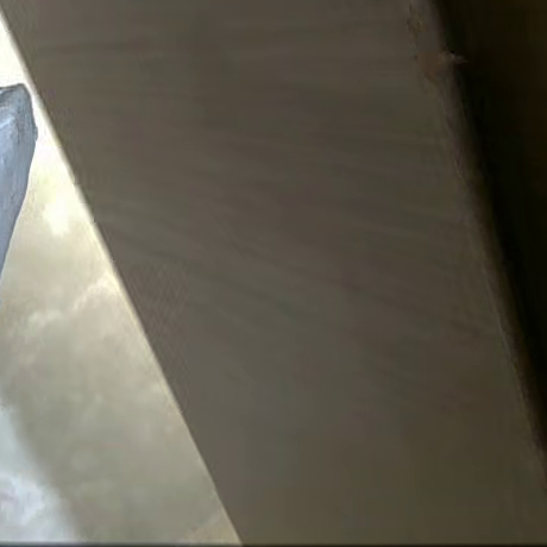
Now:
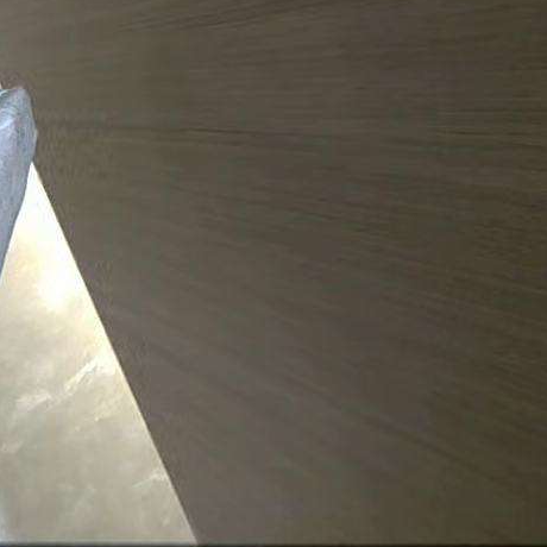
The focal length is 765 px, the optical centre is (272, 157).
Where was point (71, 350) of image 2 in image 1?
[77, 273]
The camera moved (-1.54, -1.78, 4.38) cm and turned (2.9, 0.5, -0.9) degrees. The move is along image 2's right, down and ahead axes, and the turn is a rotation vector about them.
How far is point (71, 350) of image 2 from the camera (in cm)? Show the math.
Same point in image 1: (77, 273)
Lens distortion: small
Corrected for the turn = (77, 273) rotated by (-2.9, -0.5, 0.9) degrees = (66, 310)
Parallax in y = 310 - 350 = -40 px
Pixels from centre = 310 - 157 = 153 px
Depth = (focal length · move down - pixels from centre · move ahead) / parallax = (765 · (-1.78) - 153 · 4.38) / (-40) = (-1361.7 - 670.14) / (-40) = -2031.84 / (-40) = 50.8 cm
